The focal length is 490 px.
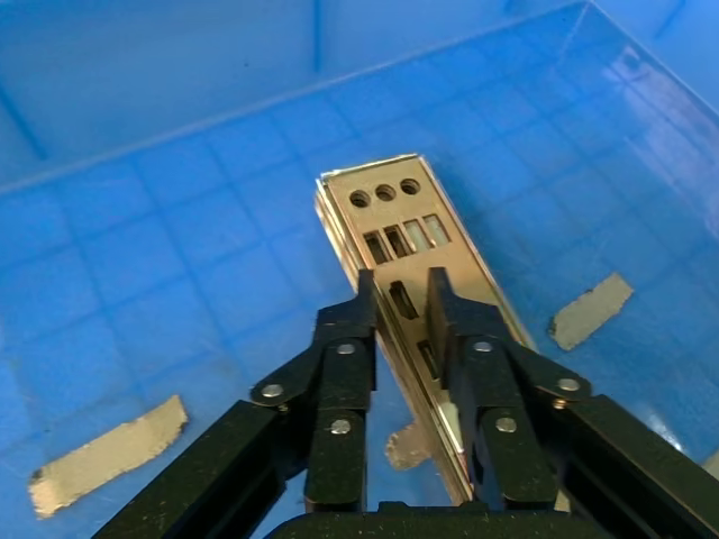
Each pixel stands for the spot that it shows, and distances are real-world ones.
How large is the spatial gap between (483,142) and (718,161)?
0.122m

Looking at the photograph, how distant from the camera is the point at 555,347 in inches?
7.12

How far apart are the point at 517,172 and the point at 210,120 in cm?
13.6

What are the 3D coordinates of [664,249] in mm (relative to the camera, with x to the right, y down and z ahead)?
(133, -9, 209)

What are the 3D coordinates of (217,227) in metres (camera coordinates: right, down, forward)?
(-0.054, -0.016, 0.188)

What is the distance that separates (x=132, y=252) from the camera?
0.179 meters

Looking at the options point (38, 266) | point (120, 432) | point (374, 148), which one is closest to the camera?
point (120, 432)

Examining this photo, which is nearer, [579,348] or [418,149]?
[579,348]

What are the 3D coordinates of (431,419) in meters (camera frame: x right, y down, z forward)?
(0.023, 0.047, 0.151)

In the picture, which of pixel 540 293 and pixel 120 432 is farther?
pixel 540 293

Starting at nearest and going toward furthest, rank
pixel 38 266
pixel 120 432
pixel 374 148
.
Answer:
1. pixel 120 432
2. pixel 38 266
3. pixel 374 148

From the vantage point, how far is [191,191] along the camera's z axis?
194 millimetres

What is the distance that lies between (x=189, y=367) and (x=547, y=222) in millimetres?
153

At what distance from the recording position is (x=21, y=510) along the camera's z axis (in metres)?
0.137

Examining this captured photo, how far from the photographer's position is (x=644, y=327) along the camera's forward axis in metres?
0.189

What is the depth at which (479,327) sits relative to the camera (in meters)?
0.128

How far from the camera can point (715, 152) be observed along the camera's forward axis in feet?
0.790

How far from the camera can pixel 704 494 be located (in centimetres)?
7.6

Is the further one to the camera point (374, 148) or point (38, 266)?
point (374, 148)

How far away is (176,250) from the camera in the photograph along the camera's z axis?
18.1cm

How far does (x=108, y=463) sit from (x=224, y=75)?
0.146 m

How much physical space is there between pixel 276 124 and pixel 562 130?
0.135 metres

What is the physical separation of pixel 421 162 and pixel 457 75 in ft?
0.249
